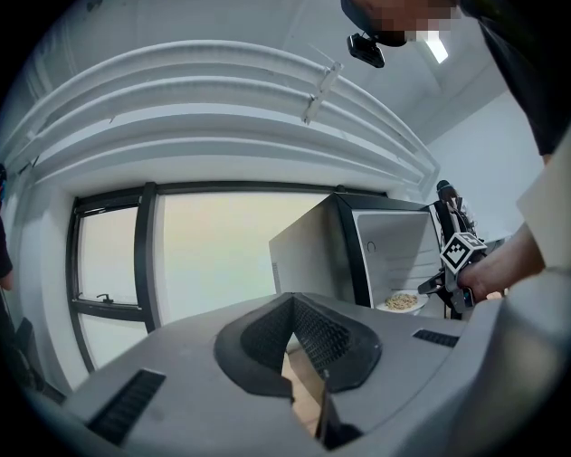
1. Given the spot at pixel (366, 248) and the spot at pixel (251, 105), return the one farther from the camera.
the spot at pixel (251, 105)
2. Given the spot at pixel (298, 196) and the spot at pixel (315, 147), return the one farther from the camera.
the spot at pixel (298, 196)
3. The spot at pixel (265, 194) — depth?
109.0cm
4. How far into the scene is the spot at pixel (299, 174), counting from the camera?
104.2cm
